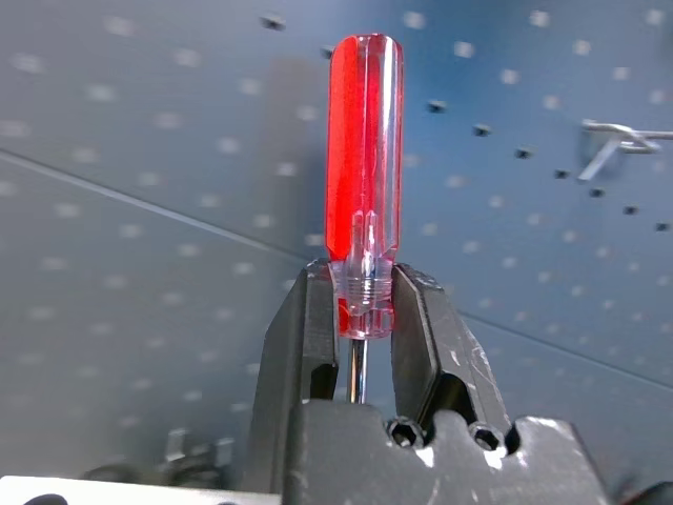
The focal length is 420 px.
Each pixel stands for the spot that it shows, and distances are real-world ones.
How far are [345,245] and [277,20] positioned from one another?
0.107 meters

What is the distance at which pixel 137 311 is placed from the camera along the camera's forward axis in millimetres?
189

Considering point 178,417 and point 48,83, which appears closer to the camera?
point 48,83

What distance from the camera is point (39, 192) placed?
16.6 centimetres

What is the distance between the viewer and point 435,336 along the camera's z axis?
8.9 centimetres

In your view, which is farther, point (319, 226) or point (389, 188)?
point (319, 226)

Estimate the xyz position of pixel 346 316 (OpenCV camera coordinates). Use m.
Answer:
(0.003, 0.017, 0.118)

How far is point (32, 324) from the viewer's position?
7.23 inches

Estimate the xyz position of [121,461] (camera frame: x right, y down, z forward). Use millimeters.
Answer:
(-112, 108, 215)

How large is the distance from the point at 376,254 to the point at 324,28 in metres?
0.108

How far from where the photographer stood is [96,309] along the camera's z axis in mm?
186

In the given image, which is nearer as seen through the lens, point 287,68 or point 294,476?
point 294,476

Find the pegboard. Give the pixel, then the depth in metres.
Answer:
(158, 158), 0.173 metres

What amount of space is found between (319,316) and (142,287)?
0.412 ft

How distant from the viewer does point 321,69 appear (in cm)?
17.4

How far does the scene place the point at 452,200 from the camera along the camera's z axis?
206 mm

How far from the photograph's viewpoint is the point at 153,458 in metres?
0.218

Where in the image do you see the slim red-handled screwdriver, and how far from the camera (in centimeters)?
(363, 158), 12.0 centimeters

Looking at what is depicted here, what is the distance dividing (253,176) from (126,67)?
0.064 meters
